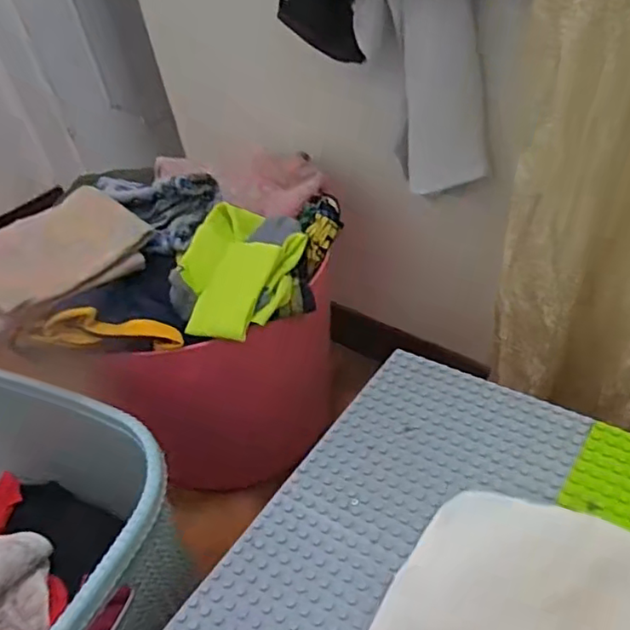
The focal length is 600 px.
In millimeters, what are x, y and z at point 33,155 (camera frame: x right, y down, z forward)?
(-731, -403, 1698)

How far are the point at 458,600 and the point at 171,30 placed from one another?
1.018 metres

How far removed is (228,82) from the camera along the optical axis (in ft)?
3.695

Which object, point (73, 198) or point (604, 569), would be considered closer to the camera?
point (604, 569)

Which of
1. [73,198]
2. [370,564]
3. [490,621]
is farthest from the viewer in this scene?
[73,198]

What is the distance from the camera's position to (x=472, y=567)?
0.509 m

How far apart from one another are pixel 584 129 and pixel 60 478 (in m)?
0.830

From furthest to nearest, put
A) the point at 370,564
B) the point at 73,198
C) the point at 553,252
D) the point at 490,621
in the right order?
the point at 73,198, the point at 553,252, the point at 370,564, the point at 490,621

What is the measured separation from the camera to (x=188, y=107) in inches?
46.23

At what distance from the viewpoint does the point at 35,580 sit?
0.726m

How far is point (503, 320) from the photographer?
2.679 feet

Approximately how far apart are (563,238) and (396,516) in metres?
0.379

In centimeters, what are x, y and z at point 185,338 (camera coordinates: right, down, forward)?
(-15.7, 3.4, 75.3)

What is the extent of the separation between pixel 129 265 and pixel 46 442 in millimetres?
296

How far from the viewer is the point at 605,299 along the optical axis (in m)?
0.789

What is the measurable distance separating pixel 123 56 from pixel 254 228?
3.710 feet

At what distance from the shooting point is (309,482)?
0.629m

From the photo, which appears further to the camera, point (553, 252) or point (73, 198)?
point (73, 198)

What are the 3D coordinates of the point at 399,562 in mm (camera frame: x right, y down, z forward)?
(82, 238, 546)

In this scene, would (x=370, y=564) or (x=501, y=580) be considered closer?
(x=501, y=580)

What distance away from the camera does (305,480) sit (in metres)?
0.631

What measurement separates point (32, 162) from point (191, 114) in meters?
0.751

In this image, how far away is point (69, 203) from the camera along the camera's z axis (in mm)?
882
